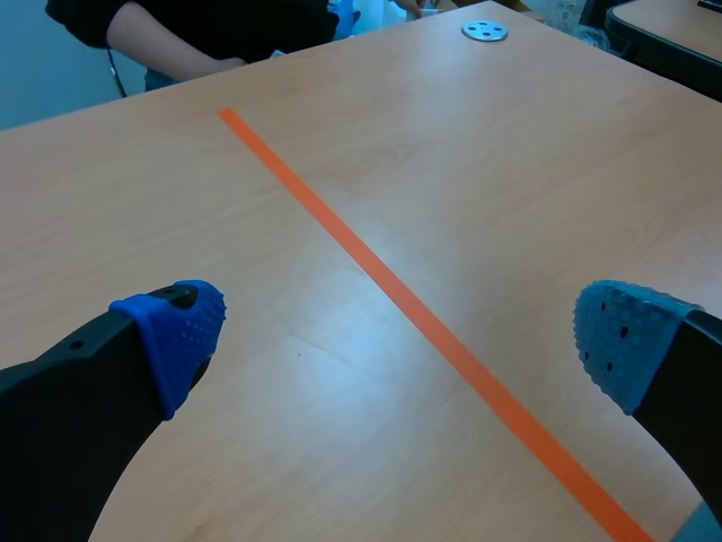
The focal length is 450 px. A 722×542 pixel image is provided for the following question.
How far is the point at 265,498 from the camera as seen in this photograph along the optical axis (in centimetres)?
27.5

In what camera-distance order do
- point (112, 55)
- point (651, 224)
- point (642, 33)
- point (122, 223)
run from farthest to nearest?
point (112, 55), point (642, 33), point (651, 224), point (122, 223)

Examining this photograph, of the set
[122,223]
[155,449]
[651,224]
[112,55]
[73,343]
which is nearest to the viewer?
[73,343]

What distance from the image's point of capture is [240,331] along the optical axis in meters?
0.35

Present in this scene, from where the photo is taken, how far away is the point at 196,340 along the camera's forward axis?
0.321ft

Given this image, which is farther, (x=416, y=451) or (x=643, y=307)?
(x=416, y=451)

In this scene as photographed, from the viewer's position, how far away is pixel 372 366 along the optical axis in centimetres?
33.6

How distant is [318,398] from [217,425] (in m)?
0.07

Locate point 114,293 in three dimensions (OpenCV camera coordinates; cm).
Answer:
(-20.9, 1.1, 36.8)

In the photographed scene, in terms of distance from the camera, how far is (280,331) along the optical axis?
352 mm

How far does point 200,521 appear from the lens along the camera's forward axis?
26.5 cm

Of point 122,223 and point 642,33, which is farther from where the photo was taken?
point 642,33

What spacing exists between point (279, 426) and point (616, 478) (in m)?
0.23

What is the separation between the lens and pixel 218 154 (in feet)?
1.62

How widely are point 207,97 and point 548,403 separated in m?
0.53

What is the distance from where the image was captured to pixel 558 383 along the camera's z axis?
0.33 metres

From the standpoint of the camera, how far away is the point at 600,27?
1.91m

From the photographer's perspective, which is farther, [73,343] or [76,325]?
[76,325]

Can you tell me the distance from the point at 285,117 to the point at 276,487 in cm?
42.6

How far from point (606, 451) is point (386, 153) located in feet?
1.19

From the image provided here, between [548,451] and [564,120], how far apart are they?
17.52 inches

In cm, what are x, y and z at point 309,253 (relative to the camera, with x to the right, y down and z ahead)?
(-5.0, -2.4, 40.5)

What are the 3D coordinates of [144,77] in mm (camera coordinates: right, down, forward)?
(-439, -405, 876)
